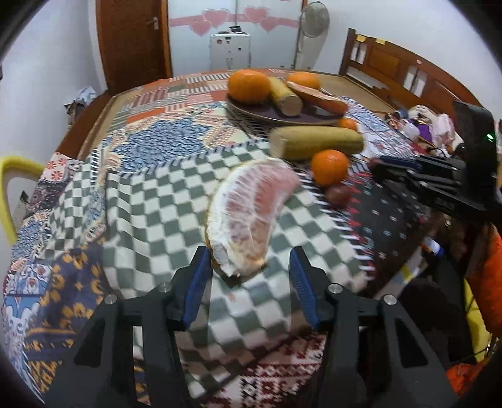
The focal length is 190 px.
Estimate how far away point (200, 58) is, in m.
1.558
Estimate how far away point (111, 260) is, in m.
0.103
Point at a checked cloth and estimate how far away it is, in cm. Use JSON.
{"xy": [157, 220], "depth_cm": 15.1}
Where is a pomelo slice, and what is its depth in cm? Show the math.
Position in the image: (251, 213)
Edge pixels: (212, 198), (274, 227)
Span in pixels = √((274 - 212)² + (227 - 198)²) = 68 px
True span ≈ 5.0 cm
Distance = focal length × true span / span in pixels = 190 × 5.0 / 68 = 14.0 cm
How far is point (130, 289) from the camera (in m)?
0.097
